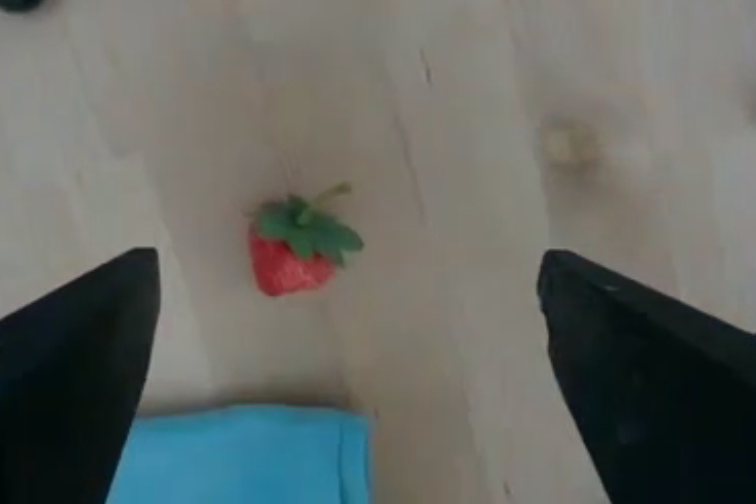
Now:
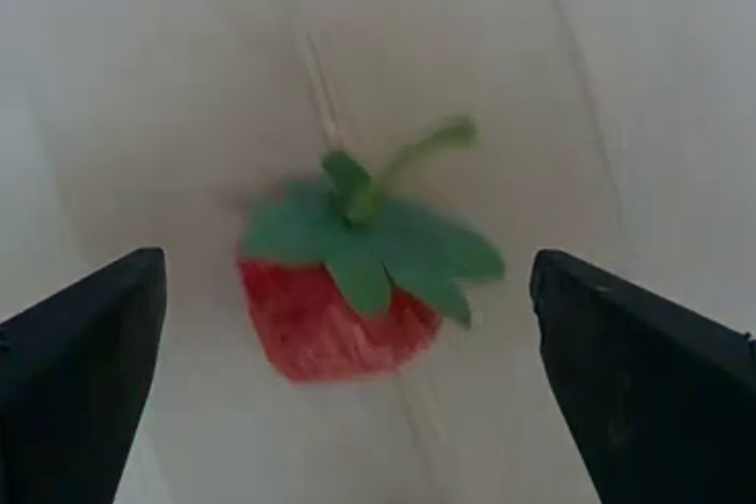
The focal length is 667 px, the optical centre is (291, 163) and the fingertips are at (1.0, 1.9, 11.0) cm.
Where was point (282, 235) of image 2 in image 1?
[268, 228]
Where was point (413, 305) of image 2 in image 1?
[323, 260]
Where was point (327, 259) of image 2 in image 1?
[288, 240]
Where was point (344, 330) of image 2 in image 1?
[295, 271]
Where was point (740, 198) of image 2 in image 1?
[478, 216]
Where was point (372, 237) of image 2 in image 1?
[309, 231]
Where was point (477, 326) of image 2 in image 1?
[355, 269]
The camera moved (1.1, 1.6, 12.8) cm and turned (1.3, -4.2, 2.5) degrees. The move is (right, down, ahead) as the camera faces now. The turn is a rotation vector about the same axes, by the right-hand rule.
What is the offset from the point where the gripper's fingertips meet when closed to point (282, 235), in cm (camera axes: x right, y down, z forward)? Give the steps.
Same point in image 1: (268, 228)
Lens distortion: small
Corrected for the turn = (268, 228) rotated by (-1.3, 4.2, -2.5) degrees = (320, 243)
Disparity in x = 320 - 282 = 38 px
Pixels from centre = 320 - 291 = 29 px
Depth = (focal length * move right - pixels from centre * move ahead) / disparity = (667 * 1.1 - 29 * 12.8) / 38 = (733.7 - 371.2) / 38 = 362.5 / 38 = 9.5 cm
Right of the camera = (x - centre x) * depth / focal length = (282 - 291) * 9.5 / 667 = -0.1 cm
Down from the camera = (y - centre y) * depth / focal length = (235 - 163) * 9.5 / 667 = 1.0 cm
From the fingertips = (right, down, depth) - fingertips = (-0.1, 1.0, 9.5) - (1.0, 1.9, 11.0) = (-1.1, -0.9, -1.5) cm
Between the fingers? maybe
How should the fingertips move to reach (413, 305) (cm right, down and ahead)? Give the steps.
Same point in image 1: (323, 260)
Lens distortion: small
Corrected for the turn = (323, 260) rotated by (-1.3, 4.2, -2.5) degrees = (377, 274)
Disparity in x = 377 - 413 = -36 px
Pixels from centre = 377 - 291 = 86 px
Depth = (focal length * move right - pixels from centre * move ahead) / disparity = (667 * 1.1 - 86 * 12.8) / (-36) = (733.7 - 1100.8) / (-36) = -367.1 / (-36) = 10.2 cm
Right of the camera = (x - centre x) * depth / focal length = (413 - 291) * 10.2 / 667 = 1.9 cm
Down from the camera = (y - centre y) * depth / focal length = (305 - 163) * 10.2 / 667 = 2.2 cm
From the fingertips = (right, down, depth) - fingertips = (1.9, 2.2, 10.2) - (1.0, 1.9, 11.0) = (0.9, 0.3, -0.8) cm
Between the fingers? yes
